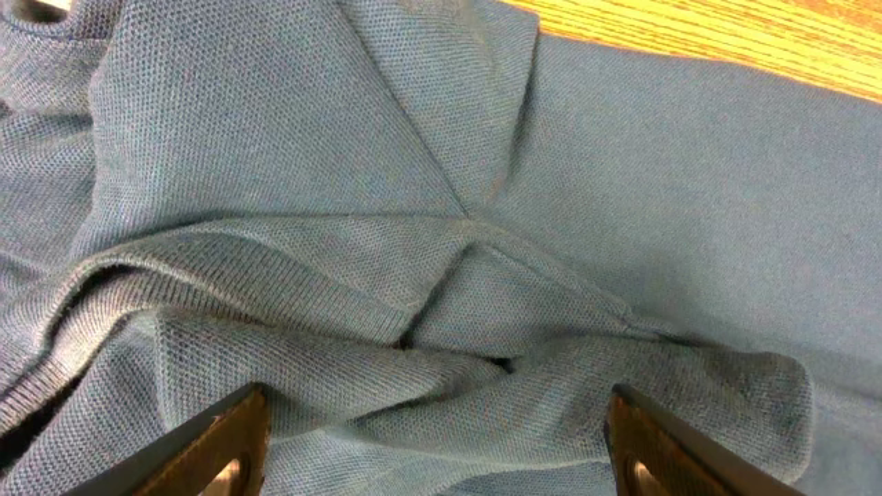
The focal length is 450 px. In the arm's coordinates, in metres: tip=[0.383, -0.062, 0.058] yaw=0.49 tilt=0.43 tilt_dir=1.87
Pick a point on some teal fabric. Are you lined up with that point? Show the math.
Teal fabric: pixel (438, 218)
Going straight down, the gripper lands at: (431, 377)
Gap right in the picture ≈ 0.003 m
Gap up in the picture ≈ 0.042 m
Picture right, in the arm's axes = (cos(yaw), sin(yaw)) = (cos(0.49), sin(0.49)) = (0.882, 0.471)
Picture up, in the arm's axes = (-sin(yaw), cos(yaw)) = (-0.471, 0.882)
Move = gap right · picture right + gap up · picture up = 0.003 · (0.882, 0.471) + 0.042 · (-0.471, 0.882) = (-0.017, 0.038) m
Goal = tip + move = (0.383, -0.062) + (-0.017, 0.038) = (0.366, -0.024) m
Length of the move = √((-0.017)² + 0.038²) = 0.042 m
Lined up (within 0.02 m)? 0.042 ≥ 0.02, so no
